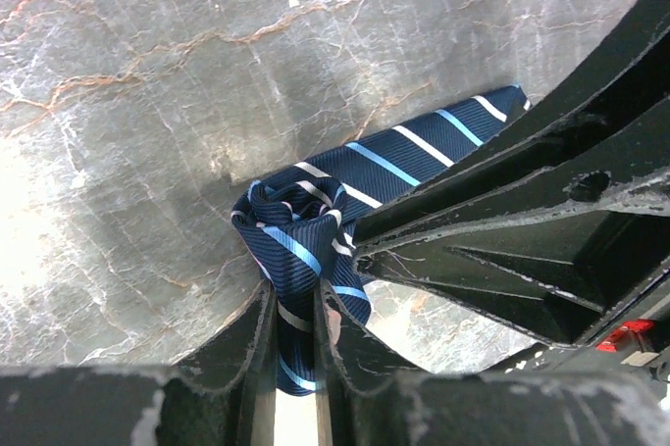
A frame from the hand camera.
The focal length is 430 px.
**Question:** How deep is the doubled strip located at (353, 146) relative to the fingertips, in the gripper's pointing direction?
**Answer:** The approach depth from the fingertips to the doubled strip located at (353, 146) is about 0.067 m.

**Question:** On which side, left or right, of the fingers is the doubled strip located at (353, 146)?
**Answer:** Relative to my fingers, the doubled strip located at (353, 146) is on my right.

